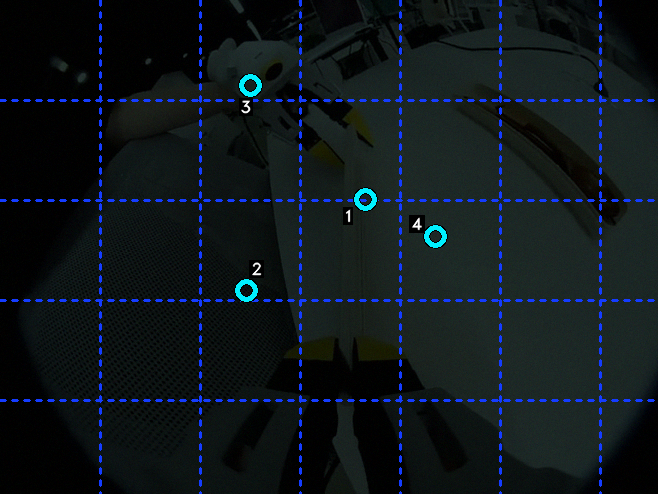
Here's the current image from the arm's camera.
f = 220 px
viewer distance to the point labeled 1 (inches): 8.4
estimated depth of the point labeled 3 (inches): 6.1
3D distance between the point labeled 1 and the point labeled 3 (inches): 6.5
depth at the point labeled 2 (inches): 8.4
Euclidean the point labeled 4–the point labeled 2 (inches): 7.5
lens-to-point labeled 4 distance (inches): 6.2
